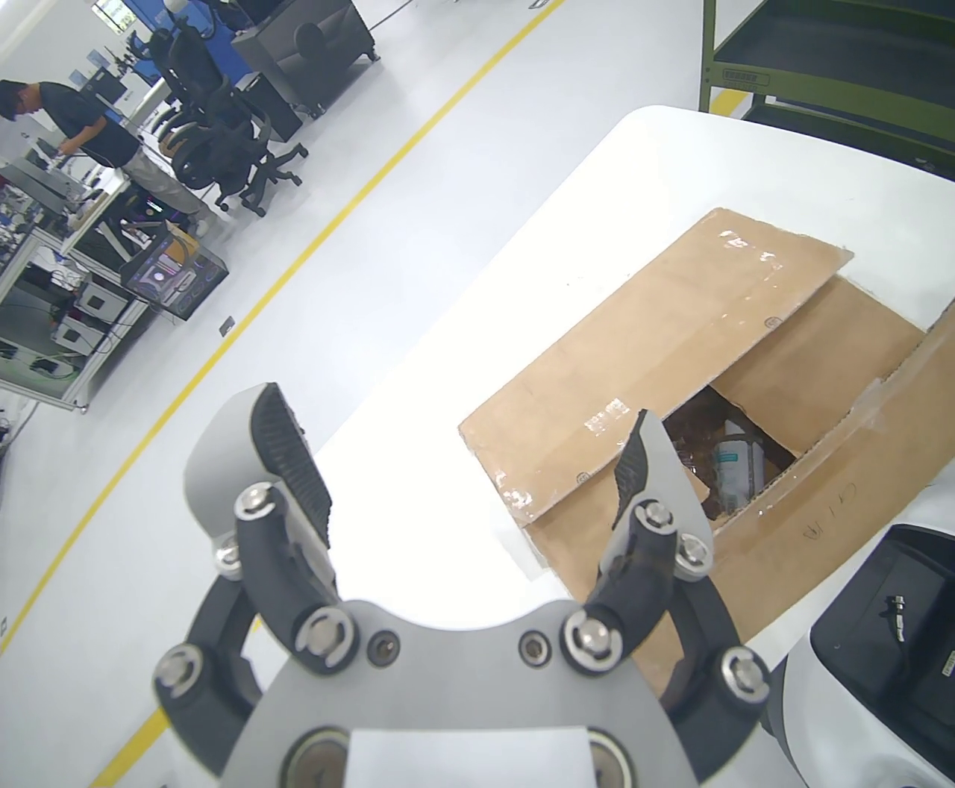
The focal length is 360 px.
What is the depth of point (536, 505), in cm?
27.0
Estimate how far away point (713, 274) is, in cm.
28.2
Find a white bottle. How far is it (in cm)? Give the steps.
Location: (741, 471)
Endpoints: (716, 467), (763, 464)
Size in pixels = √((763 - 716)² + (467 - 464)²) = 47 px
Real size ≈ 4.3 cm
Distance = focal length · real size / size in pixels = 360 · 4.3 / 47 = 32.9 cm
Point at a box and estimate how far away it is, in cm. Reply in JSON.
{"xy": [747, 310], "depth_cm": 25.4}
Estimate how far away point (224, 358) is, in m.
1.957
